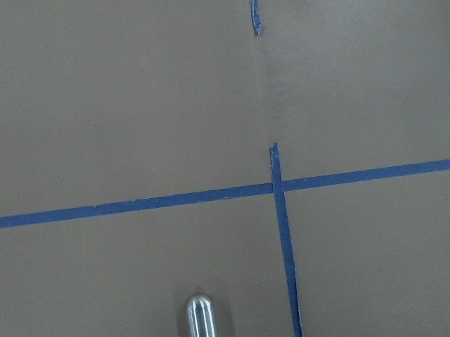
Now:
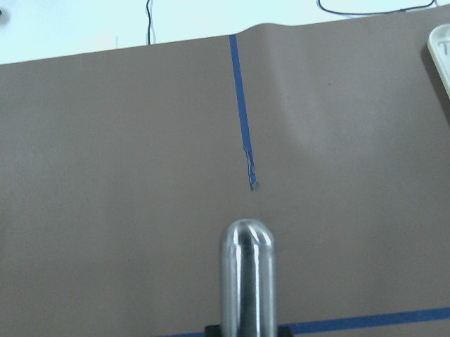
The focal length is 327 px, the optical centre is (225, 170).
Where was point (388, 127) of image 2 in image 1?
out of view
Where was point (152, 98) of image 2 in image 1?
out of view
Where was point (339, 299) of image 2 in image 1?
[349, 154]
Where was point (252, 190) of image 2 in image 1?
[256, 36]
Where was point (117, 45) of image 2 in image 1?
out of view
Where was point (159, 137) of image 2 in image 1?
out of view
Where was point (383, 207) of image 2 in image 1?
[401, 57]
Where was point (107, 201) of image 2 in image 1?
[75, 50]
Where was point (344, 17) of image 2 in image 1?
out of view
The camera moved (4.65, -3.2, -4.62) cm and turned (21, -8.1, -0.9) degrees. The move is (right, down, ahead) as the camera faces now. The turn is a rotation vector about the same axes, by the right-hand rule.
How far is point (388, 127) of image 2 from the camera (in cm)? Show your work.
Same point in image 1: out of view, so can't triangulate
Depth by eye ≈ 40.3 cm
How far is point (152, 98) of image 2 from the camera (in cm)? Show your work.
Same point in image 1: out of view, so can't triangulate
Depth by eye ≈ 45.4 cm
